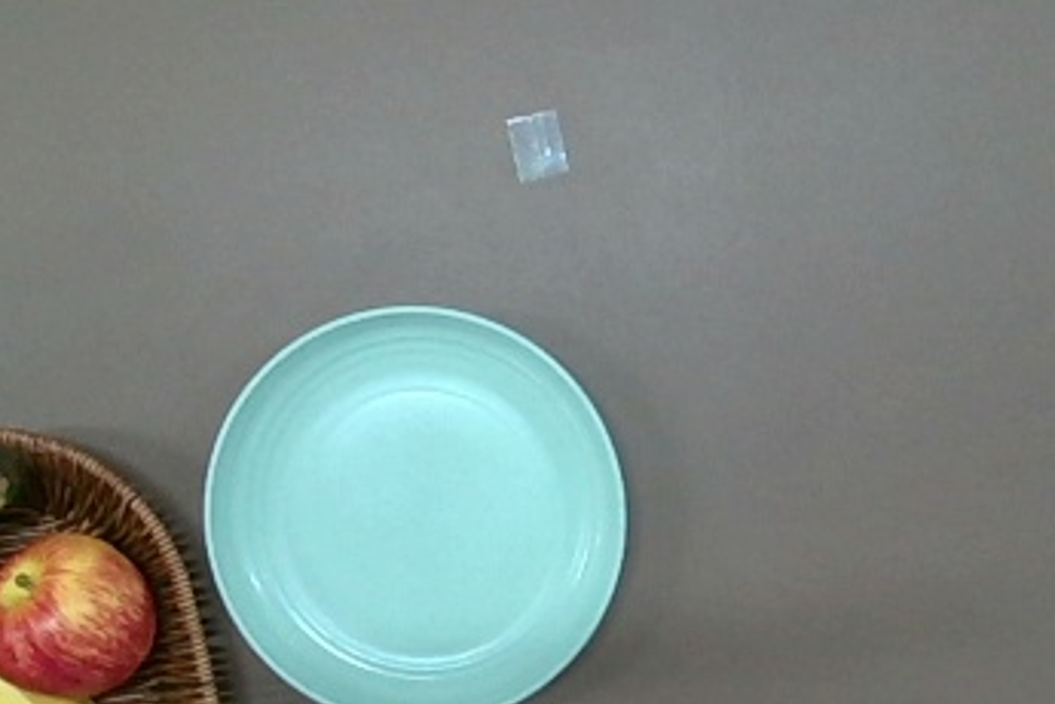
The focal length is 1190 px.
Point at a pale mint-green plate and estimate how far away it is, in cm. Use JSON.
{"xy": [414, 482], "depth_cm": 56.8}
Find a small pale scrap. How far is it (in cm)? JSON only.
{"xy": [536, 133], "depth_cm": 55.4}
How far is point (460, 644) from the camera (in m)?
0.572
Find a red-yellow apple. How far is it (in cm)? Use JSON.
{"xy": [65, 619], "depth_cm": 51.8}
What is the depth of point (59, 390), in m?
0.580
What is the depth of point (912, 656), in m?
0.569
